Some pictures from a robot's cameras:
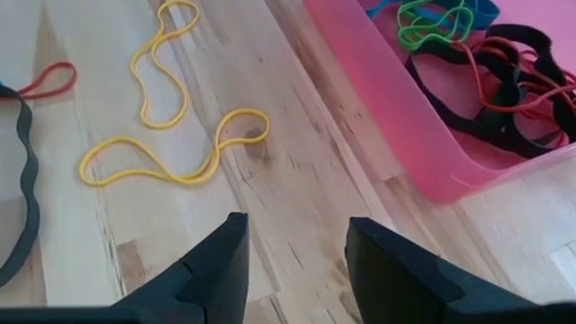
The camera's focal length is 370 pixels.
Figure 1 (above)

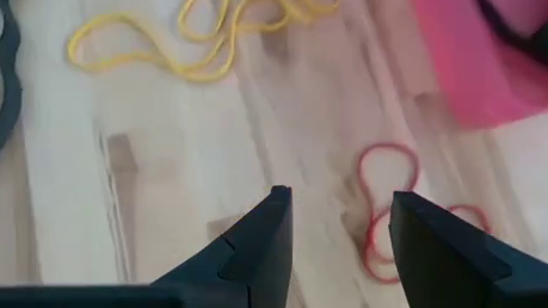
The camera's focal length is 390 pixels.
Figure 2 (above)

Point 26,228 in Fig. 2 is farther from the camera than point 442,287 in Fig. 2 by one hundred forty-nine millimetres.
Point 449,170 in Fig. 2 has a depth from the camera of two hundred twenty-seven millimetres.
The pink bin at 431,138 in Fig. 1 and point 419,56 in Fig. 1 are one hundred thirty-two millimetres apart.
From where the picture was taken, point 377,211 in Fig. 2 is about two hundred twenty-two millimetres away.
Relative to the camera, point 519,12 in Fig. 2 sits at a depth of two hundred forty-seven millimetres.
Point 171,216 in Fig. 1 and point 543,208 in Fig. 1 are two hundred fifty-nine millimetres apart.
